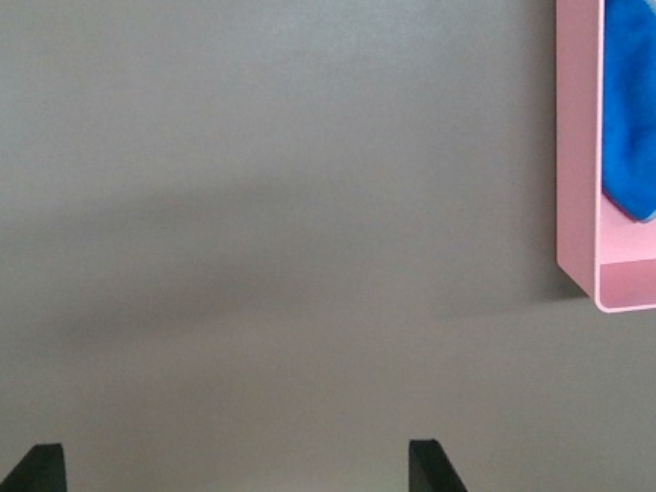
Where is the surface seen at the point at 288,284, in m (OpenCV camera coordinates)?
(-0.043, 0.041, 0.630)

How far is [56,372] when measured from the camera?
0.644 metres

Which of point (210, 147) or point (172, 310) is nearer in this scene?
point (210, 147)

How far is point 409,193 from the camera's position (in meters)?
0.610

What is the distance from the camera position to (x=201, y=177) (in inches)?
23.35

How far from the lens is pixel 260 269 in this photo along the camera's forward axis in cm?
62.3

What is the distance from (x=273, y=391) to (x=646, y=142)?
0.460m

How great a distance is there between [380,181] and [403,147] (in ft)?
0.136

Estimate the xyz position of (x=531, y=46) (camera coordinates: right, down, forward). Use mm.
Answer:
(196, -193, 578)

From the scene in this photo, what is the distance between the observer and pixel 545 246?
634 millimetres

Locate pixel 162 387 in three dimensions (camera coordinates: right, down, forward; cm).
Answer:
(-19.0, 16.1, 65.6)

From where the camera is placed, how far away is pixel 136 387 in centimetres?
65.4

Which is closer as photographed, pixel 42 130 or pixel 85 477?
pixel 42 130

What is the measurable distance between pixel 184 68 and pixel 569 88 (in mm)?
365

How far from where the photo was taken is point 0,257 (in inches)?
23.81

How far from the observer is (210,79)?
56.8 centimetres

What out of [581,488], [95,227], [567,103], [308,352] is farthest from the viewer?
[581,488]

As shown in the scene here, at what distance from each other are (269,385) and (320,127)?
29.3 centimetres

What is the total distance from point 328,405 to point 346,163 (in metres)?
0.276

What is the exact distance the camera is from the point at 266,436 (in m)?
0.679

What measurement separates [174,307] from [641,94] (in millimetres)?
512

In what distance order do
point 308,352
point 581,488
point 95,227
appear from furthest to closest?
point 581,488
point 308,352
point 95,227

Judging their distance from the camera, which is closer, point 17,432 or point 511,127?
point 511,127
